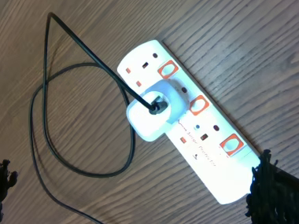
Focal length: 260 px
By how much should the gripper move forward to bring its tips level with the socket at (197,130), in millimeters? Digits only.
170
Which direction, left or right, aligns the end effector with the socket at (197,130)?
right
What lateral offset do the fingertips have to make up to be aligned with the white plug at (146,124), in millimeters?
right by 15
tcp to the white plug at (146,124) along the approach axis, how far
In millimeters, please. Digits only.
166
